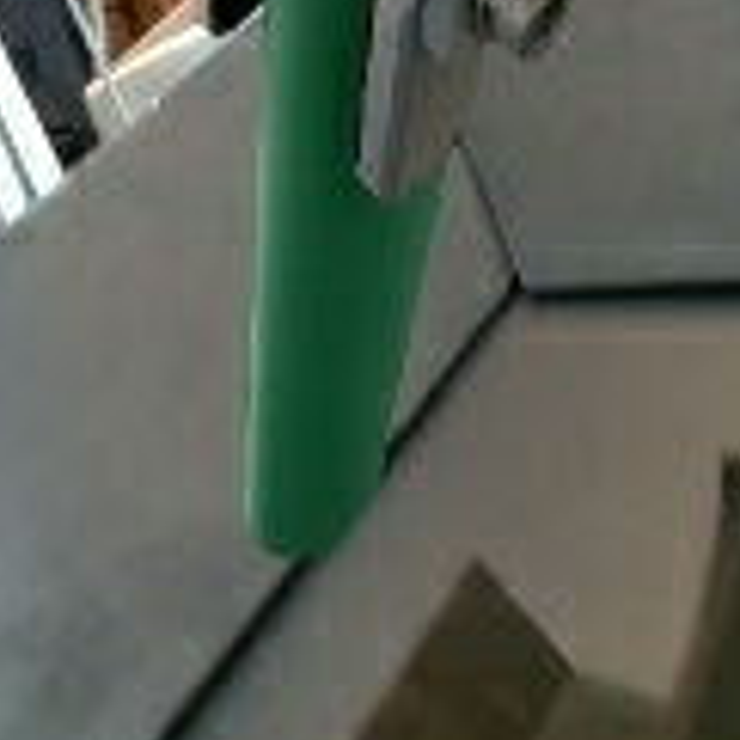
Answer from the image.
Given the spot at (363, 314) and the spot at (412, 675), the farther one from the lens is the spot at (412, 675).
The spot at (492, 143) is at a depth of 54.4 centimetres.
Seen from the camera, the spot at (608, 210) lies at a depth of 47.7 centimetres.
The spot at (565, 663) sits 31.3 centimetres from the camera.
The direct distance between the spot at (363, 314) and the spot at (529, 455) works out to 26.1 centimetres.
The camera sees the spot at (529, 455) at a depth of 41.6 centimetres.
